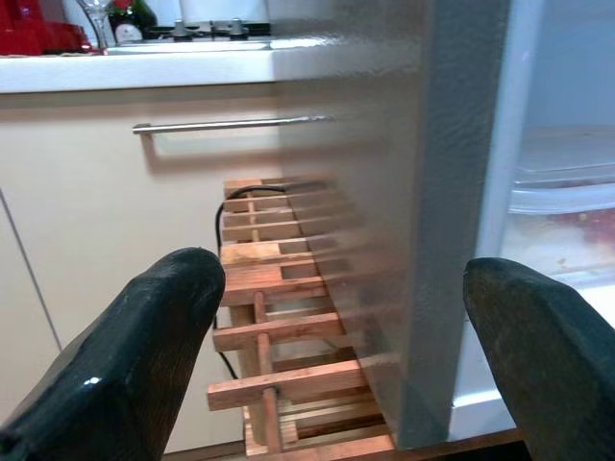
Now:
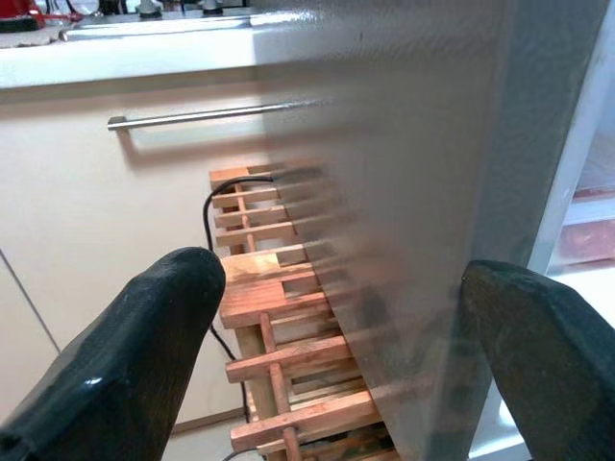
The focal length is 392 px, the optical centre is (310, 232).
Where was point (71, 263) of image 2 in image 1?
[86, 263]
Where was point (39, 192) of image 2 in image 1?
[65, 190]
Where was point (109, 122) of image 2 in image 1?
[134, 126]
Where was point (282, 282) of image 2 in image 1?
[281, 267]
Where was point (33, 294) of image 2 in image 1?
[46, 292]
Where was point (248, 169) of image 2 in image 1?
[262, 181]
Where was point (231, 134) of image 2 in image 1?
[248, 147]
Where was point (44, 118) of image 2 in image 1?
[77, 121]
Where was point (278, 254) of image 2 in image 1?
[280, 244]
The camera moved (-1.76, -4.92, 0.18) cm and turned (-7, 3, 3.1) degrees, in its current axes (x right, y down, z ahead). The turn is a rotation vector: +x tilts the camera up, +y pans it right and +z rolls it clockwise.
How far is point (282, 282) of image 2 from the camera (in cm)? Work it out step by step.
Match in image 1: (281, 267)
Lens distortion: small
Corrected for the turn = (281, 267) rotated by (7, -3, -3.1) degrees = (261, 221)
Shift in y = 221 - 282 = -61 px
Pixels from centre = 221 - 232 = -11 px
Depth = (focal length * move down - pixels from centre * move ahead) / shift = (392 * (-4.92) - (-11) * 0.18) / (-61) = (-1928.64 - (-1.98)) / (-61) = -1926.66 / (-61) = 31.6 cm
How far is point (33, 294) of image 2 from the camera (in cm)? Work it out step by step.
Match in image 1: (46, 292)
Lens distortion: small
Corrected for the turn = (46, 292) rotated by (7, -3, -3.1) degrees = (21, 260)
Shift in y = 260 - 294 = -34 px
Pixels from centre = 260 - 232 = 28 px
Depth = (focal length * move down - pixels from centre * move ahead) / shift = (392 * (-4.92) - 28 * 0.18) / (-34) = (-1928.64 - 5.04) / (-34) = -1933.68 / (-34) = 56.9 cm
